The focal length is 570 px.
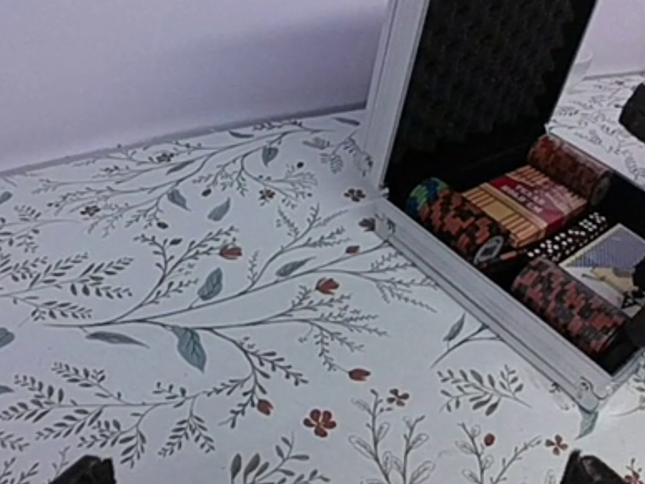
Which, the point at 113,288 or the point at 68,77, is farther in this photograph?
the point at 68,77

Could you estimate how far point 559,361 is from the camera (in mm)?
302

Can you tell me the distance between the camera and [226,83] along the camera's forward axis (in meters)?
0.541

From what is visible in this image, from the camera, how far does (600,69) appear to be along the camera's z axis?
2.455ft

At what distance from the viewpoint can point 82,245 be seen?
39.3 centimetres

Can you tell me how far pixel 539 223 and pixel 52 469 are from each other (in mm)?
350

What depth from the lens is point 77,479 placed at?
84 mm

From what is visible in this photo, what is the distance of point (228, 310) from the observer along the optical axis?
0.353 m

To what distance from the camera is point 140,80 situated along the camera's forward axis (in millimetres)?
502

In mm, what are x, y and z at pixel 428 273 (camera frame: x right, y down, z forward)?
(71, 22, 378)

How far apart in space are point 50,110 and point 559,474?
19.66 inches

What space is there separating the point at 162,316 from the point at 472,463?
0.203 metres

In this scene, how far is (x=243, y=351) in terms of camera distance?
1.075 feet

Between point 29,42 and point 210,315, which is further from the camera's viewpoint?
point 29,42

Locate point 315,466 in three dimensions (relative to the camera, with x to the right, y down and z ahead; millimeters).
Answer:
(-4, 113, 271)

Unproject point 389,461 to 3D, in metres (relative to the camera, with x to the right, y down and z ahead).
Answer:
(0.034, 0.112, 0.273)

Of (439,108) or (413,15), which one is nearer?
(413,15)

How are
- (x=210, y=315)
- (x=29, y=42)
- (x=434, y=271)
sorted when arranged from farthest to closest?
1. (x=29, y=42)
2. (x=434, y=271)
3. (x=210, y=315)

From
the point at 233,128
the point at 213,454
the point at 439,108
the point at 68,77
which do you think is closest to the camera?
the point at 213,454

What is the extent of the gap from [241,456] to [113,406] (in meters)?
0.078

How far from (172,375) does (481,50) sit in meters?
0.299

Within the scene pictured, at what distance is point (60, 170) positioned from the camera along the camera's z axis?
469mm

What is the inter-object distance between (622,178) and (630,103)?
0.674 feet
